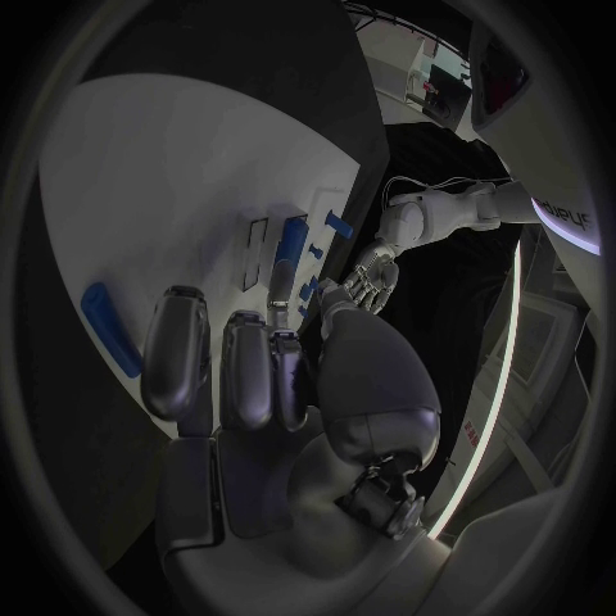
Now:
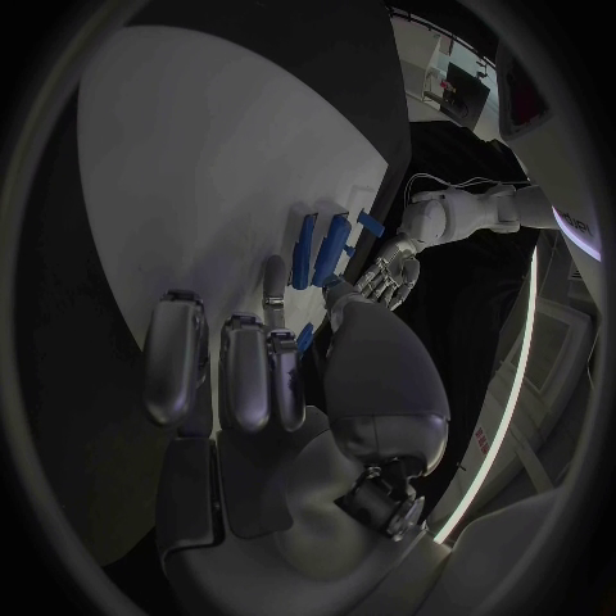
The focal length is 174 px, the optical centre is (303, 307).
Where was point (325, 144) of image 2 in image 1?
[273, 150]
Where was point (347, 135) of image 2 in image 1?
[301, 138]
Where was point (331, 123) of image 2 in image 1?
[279, 128]
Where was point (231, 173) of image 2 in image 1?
[163, 198]
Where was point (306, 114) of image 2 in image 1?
[244, 124]
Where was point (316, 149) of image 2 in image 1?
[261, 157]
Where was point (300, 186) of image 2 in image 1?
[246, 197]
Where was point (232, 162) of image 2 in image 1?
[162, 187]
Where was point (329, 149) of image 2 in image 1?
[279, 155]
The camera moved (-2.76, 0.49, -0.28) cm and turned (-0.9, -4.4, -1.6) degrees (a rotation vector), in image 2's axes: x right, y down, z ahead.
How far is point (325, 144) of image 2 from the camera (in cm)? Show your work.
In image 1: (273, 150)
Lens distortion: too large to triangulate
Depth by eye ~ 10.8 cm
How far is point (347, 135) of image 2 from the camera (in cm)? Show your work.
In image 1: (301, 138)
Lens distortion: too large to triangulate
Depth by eye ~ 12.2 cm
